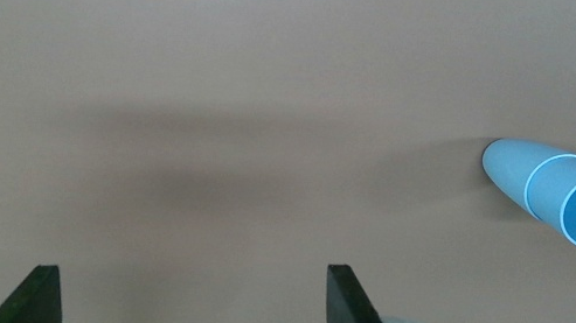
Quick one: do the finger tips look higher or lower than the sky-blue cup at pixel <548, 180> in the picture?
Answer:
Lower
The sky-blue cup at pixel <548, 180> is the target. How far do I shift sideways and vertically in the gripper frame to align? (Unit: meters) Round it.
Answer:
Right 0.33 m; down 0.04 m
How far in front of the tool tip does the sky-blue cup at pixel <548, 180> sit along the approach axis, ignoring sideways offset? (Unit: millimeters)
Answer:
282 mm
